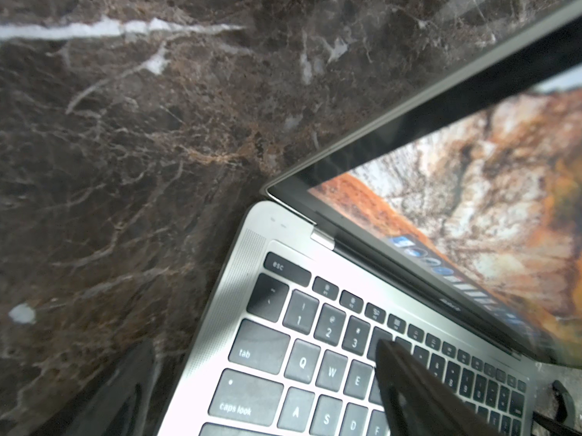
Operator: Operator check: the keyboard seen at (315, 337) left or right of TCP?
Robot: right
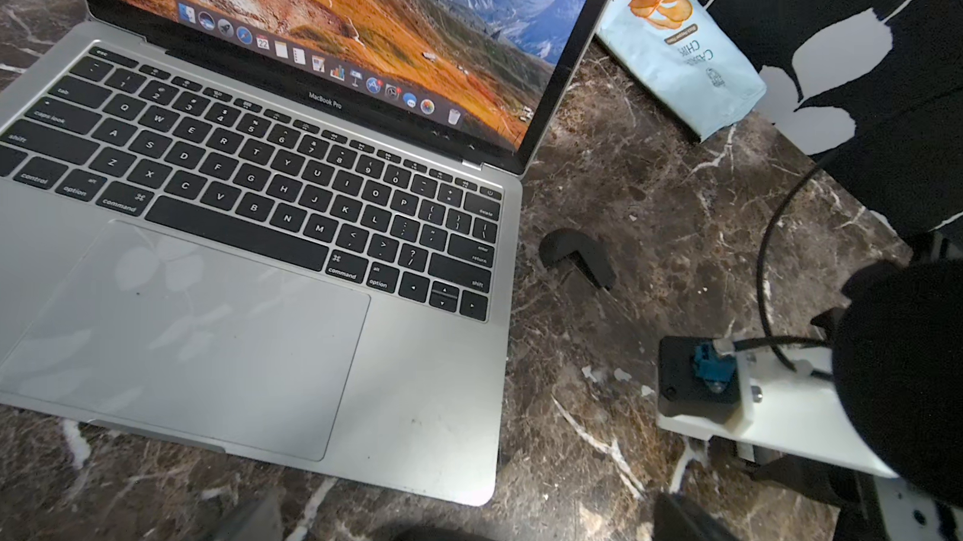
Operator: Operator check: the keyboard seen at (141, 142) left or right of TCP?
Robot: left
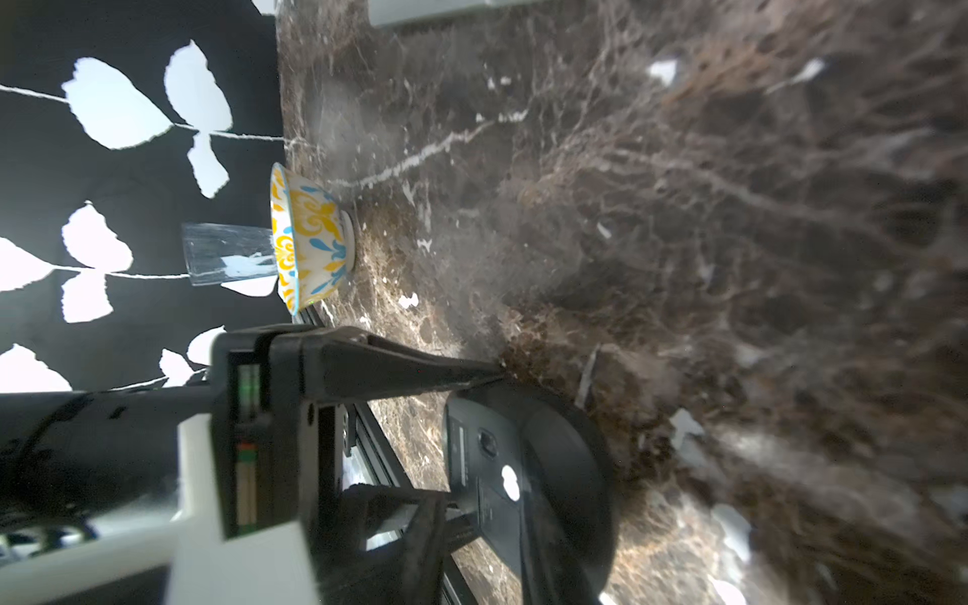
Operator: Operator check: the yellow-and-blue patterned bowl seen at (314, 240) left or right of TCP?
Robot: left
